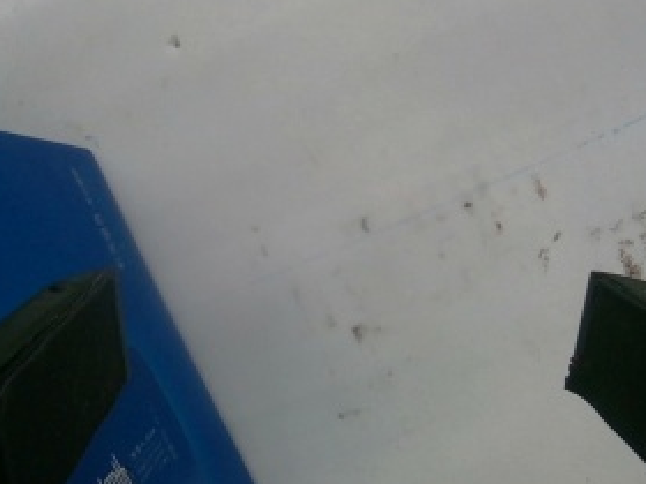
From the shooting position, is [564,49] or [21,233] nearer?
[21,233]

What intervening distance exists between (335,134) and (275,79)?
1.44 inches

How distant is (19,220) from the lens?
0.157 metres

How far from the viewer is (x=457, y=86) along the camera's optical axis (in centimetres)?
22.4

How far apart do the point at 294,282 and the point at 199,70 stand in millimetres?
107

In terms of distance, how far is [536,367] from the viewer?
0.777 ft

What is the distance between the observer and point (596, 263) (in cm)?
23.0

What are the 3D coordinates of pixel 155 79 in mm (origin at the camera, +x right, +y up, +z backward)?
(-77, 75, -229)

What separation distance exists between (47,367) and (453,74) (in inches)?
8.01

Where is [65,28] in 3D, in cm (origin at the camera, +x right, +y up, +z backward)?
(-12.0, 9.9, -22.8)

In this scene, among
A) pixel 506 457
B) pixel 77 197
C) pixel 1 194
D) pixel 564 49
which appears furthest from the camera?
pixel 506 457

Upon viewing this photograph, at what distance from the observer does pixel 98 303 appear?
0.278 ft

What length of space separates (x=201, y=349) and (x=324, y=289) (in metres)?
0.067

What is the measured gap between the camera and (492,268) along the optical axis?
0.232 meters

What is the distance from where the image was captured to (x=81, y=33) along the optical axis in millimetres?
228

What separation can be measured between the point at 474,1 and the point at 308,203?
112 millimetres

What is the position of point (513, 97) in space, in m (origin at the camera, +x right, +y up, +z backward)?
(0.082, 0.063, -0.223)

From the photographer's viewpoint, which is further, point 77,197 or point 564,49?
point 564,49

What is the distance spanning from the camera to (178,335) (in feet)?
0.774

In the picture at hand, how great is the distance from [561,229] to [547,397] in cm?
8.0

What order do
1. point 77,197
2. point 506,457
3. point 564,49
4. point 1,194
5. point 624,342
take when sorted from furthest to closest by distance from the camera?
point 506,457 > point 564,49 > point 77,197 > point 1,194 > point 624,342

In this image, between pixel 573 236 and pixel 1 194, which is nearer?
pixel 1 194

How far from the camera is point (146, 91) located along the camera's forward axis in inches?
9.03
